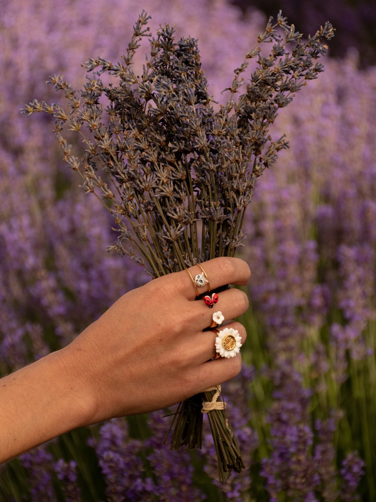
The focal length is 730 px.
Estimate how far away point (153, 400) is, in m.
0.514
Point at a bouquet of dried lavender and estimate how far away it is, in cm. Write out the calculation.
Location: (182, 162)
Endpoints: (175, 446), (186, 39)
Apparent span = √((186 - 175)² + (446 - 39)²) = 407 px
True span ≈ 29.1 cm
Depth = focal length · true span / apparent span = 730 · 29.1 / 407 = 52.2 cm
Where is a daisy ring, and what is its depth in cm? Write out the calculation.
Location: (228, 343)
Endpoints: (225, 357), (231, 328)
Apparent span = √((231 - 225)² + (357 - 328)²) = 30 px
True span ≈ 2.1 cm
Depth = focal length · true span / apparent span = 730 · 2.1 / 30 = 51.1 cm
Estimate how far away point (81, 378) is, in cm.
50.2
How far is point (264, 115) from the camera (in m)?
0.527
